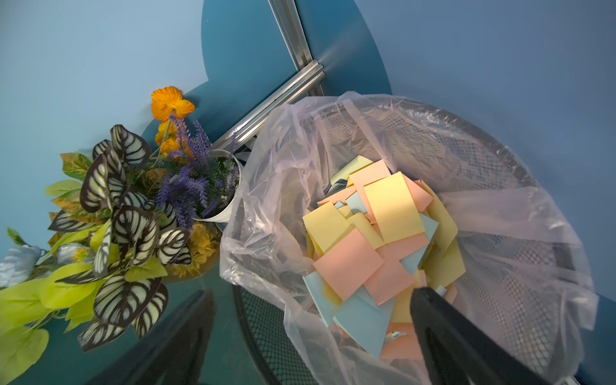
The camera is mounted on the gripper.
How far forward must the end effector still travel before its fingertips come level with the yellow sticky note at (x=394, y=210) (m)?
0.146
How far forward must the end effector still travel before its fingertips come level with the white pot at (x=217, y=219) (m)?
0.266
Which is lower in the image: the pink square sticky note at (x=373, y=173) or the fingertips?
the fingertips
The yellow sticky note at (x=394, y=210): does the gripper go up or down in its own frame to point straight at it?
down
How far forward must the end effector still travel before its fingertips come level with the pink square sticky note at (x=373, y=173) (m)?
0.172
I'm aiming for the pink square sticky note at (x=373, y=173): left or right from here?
right
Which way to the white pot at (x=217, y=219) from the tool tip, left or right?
left
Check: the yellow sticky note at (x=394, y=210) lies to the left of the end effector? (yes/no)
no
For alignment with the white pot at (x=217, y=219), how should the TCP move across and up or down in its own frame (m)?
0.168 left; 0.140 down
